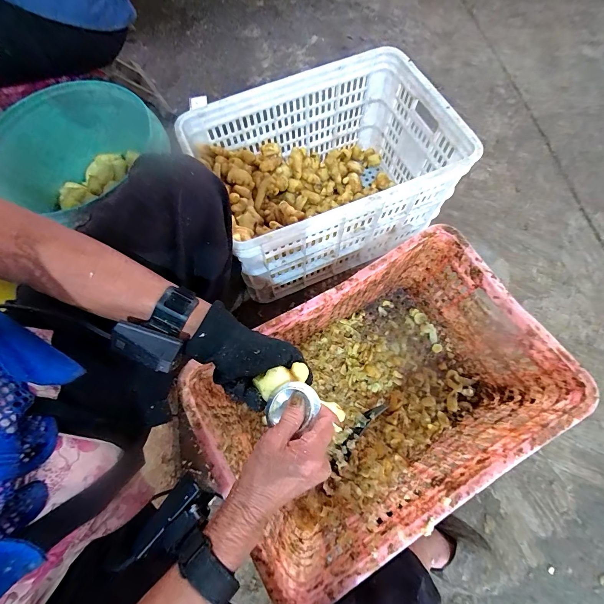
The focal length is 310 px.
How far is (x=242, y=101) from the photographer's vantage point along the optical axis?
0.65m

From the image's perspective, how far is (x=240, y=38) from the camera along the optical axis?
114.6 cm

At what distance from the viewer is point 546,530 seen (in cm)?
60.4

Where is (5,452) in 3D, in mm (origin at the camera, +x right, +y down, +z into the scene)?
(-203, 103, 208)

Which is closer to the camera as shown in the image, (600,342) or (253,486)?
(253,486)

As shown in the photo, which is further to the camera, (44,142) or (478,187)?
(478,187)

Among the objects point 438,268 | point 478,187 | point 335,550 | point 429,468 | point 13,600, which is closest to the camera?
point 13,600

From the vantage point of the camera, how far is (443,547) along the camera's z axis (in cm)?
53.7

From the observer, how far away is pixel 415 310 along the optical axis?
2.443 ft

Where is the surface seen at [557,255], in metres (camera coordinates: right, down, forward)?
(0.672, -0.123, 0.804)

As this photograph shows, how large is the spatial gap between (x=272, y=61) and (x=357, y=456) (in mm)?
1265

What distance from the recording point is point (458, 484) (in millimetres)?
411

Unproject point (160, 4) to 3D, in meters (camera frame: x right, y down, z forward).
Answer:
(-0.562, -1.181, 1.214)

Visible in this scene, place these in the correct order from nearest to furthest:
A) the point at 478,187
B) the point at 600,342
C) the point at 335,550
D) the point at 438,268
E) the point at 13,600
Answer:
the point at 13,600 < the point at 335,550 < the point at 438,268 < the point at 600,342 < the point at 478,187

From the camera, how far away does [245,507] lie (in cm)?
27.4

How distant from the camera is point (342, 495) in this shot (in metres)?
0.53

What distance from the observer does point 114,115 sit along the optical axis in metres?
0.61

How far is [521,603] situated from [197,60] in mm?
1730

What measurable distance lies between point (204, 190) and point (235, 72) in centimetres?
95.7

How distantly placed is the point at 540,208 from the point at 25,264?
108.2 cm

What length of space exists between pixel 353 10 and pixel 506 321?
1355mm

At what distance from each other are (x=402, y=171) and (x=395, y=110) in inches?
5.72

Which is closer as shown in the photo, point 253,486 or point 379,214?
point 253,486
